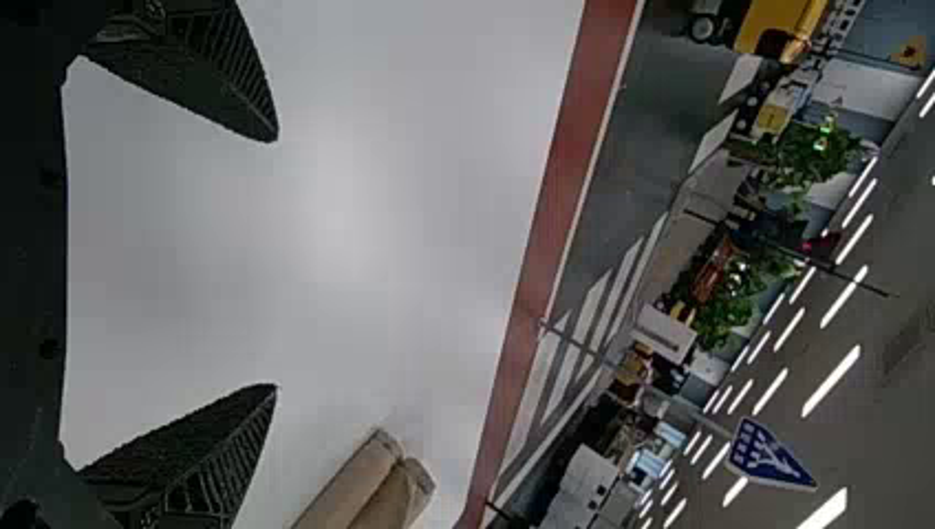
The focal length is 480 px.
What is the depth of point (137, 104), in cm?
19.5
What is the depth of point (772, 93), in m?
7.095
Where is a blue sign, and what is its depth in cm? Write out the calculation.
Location: (761, 459)
Edge pixels: (733, 441), (816, 482)
Span in the image = √((816 - 733)² + (482 - 441)²) = 93 px
Real span ≈ 56.3 cm
Depth = focal length · real span / span in the image = 480 · 56.3 / 93 = 290.6 cm
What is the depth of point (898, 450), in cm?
368.5
